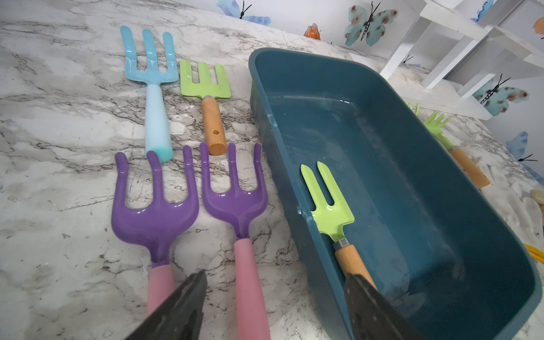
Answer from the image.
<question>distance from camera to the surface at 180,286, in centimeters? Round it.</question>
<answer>8 centimeters</answer>
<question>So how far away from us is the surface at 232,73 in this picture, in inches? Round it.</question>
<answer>13 inches</answer>
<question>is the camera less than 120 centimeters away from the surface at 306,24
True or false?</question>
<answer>True</answer>
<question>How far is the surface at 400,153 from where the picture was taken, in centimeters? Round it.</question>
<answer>30 centimeters</answer>
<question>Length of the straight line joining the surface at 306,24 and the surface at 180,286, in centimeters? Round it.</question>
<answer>61 centimeters</answer>
